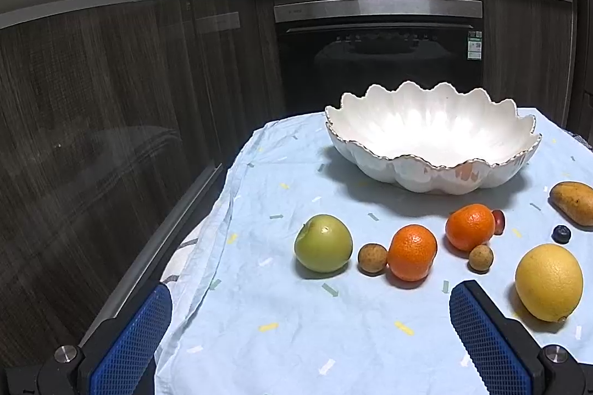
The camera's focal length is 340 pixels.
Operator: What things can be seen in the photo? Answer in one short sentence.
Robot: There is a white bowl, several pieces of fruit, a light blue cloth, a black oven and dark cabinets.
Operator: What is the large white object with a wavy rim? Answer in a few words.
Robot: A scalloped bowl
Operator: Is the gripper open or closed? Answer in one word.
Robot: Open
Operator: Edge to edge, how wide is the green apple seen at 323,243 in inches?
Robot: 1.9 in
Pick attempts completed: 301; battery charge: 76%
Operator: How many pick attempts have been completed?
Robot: 301 pick attempts have been completed.
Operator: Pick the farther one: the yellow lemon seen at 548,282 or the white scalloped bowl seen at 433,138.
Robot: The white scalloped bowl
